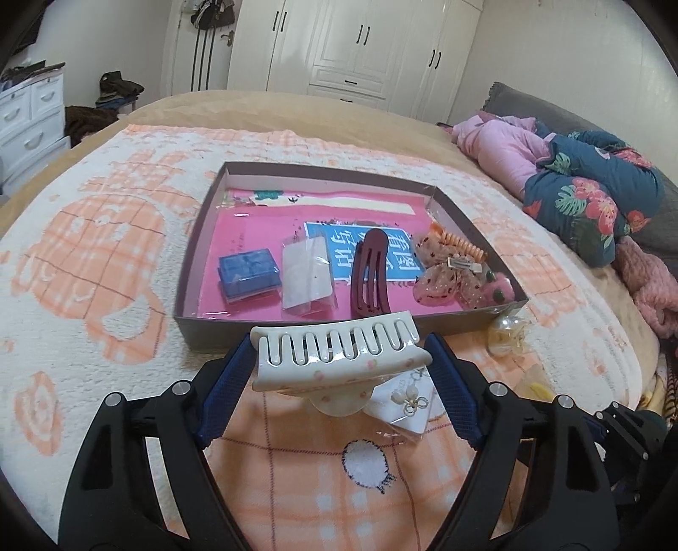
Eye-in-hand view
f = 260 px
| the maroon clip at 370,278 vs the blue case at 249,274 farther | The maroon clip |
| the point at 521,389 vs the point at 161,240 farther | The point at 161,240 |
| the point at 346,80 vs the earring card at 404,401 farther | The point at 346,80 |
